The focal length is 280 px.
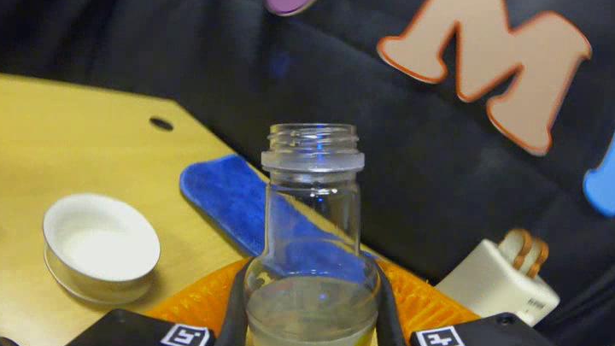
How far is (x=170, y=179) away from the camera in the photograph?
16.01 inches

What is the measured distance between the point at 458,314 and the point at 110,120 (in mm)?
607

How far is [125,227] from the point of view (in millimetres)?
205

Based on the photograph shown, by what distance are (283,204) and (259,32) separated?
648 mm

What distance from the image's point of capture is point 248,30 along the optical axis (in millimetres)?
616

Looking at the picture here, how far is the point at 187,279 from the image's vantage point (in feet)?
0.852

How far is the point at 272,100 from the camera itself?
0.604 meters

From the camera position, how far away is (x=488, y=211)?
1.632 feet

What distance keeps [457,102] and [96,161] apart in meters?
0.656

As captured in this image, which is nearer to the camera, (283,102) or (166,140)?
(166,140)

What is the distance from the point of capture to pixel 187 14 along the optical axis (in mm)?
611

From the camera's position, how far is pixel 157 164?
0.420 metres

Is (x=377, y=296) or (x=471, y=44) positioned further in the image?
(x=471, y=44)

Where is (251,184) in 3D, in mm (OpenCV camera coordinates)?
(-101, 24, 481)

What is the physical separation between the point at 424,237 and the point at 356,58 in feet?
1.545

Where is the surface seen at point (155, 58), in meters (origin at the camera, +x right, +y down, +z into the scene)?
(-0.432, -0.350, 0.614)

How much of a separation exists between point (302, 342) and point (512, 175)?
572mm

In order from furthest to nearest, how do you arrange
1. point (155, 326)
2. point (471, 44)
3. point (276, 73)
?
point (276, 73), point (471, 44), point (155, 326)

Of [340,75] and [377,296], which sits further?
[340,75]

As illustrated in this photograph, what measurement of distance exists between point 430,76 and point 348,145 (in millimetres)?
484

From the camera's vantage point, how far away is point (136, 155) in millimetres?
398

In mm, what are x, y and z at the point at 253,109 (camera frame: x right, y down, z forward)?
(-134, -173, 637)

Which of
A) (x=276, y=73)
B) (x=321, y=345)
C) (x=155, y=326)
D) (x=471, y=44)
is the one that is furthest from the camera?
(x=276, y=73)
